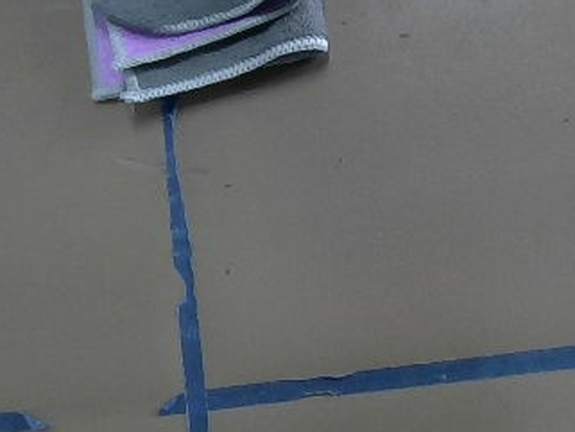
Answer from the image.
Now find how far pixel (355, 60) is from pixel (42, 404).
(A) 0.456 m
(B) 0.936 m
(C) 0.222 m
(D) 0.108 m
(C) 0.222 m
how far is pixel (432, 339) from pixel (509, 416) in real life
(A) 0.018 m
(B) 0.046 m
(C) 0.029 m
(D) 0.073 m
(B) 0.046 m
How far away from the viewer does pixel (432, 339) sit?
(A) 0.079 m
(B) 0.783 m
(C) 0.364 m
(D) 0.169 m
(C) 0.364 m
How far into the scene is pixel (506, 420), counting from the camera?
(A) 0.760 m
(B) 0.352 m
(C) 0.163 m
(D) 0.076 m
(B) 0.352 m
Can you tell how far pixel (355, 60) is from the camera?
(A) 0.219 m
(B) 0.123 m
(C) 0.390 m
(C) 0.390 m
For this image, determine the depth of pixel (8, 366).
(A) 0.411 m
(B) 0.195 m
(A) 0.411 m
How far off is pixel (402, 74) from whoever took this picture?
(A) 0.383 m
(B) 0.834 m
(A) 0.383 m
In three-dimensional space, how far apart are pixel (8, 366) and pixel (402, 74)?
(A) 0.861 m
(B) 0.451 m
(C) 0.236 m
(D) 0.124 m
(C) 0.236 m
